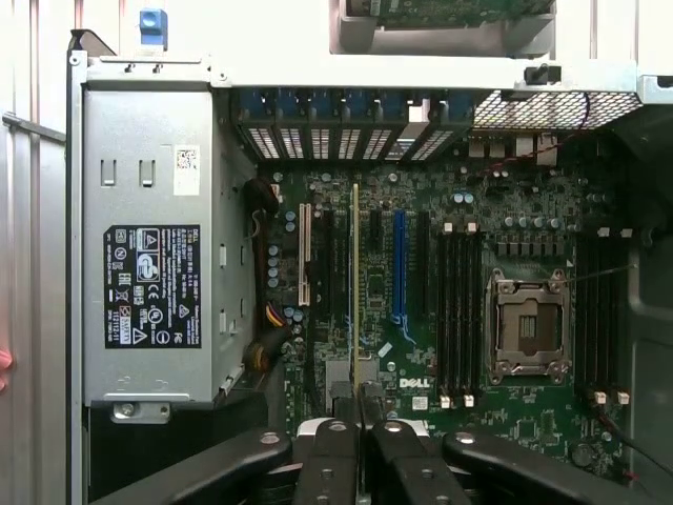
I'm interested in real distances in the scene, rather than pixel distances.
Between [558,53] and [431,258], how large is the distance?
0.230 m

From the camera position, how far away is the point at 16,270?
14.65 inches

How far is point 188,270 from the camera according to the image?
0.215 meters

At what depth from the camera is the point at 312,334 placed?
357 mm

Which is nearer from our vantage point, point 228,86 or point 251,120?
point 228,86

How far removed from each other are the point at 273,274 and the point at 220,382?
132mm

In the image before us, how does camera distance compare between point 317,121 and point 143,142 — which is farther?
point 317,121

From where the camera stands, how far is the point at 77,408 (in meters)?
0.212

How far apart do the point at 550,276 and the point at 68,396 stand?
1.208 ft

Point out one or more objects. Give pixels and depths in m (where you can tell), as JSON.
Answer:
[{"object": "ram", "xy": [357, 283]}, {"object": "socket", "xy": [529, 321], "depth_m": 0.364}]

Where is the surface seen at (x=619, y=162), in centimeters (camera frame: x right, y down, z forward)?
(25.6, -8.6, 36.9)

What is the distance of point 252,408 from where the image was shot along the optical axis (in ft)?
0.787

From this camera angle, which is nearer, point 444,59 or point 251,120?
point 444,59

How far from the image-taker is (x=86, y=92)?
0.692 feet

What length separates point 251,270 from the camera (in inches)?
13.48

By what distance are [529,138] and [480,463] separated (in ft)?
1.030

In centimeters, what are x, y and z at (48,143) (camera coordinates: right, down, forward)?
(-26.0, -10.4, 37.2)

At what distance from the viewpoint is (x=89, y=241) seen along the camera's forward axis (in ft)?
0.698
